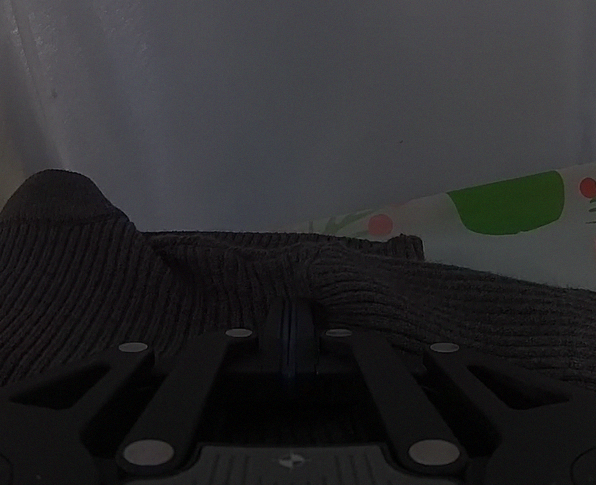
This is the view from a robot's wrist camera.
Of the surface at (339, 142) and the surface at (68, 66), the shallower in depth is the surface at (68, 66).
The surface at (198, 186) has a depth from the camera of 28 centimetres.
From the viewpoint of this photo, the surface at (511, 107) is 27 centimetres away.
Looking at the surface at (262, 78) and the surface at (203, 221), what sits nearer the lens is the surface at (262, 78).
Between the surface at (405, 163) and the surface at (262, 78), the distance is 10 centimetres.
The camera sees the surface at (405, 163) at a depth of 28 centimetres.
